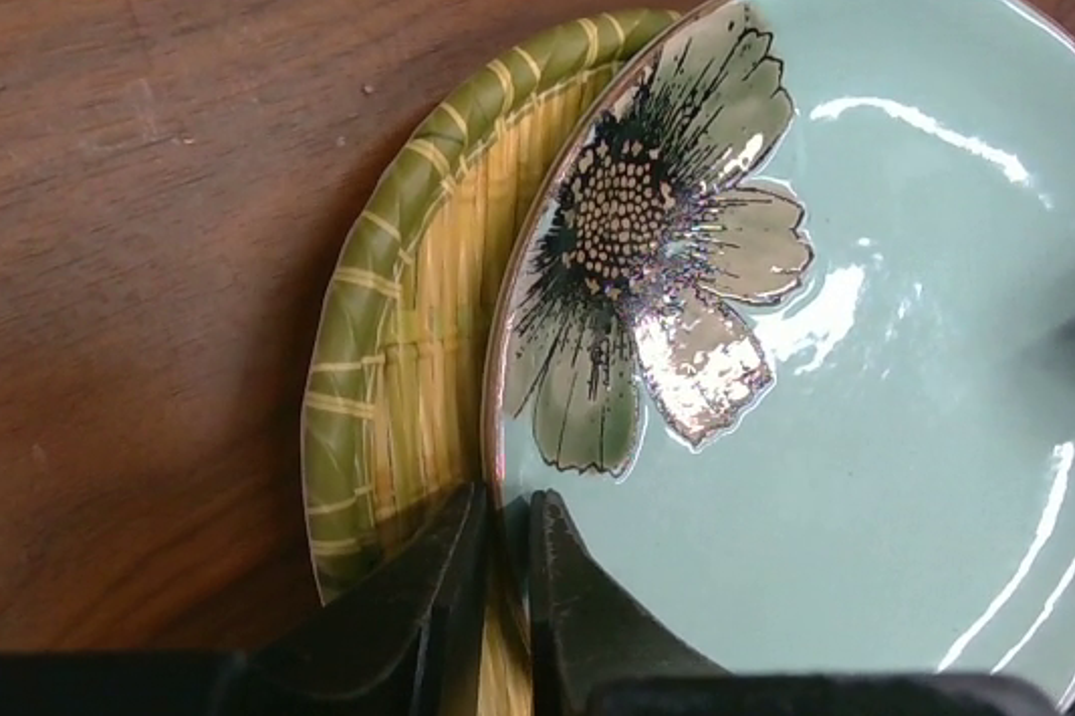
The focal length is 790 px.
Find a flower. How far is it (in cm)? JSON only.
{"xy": [656, 236], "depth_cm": 16.1}
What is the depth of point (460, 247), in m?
0.14
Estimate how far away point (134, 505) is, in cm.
13.1
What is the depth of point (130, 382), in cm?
13.0
